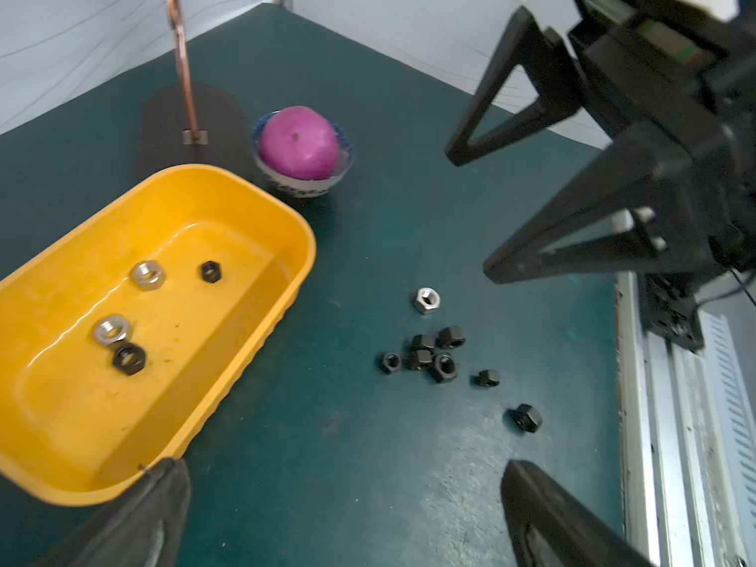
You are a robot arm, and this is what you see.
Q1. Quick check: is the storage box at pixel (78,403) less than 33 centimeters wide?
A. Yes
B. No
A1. A

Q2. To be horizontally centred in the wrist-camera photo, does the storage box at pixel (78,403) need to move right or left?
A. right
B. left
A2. A

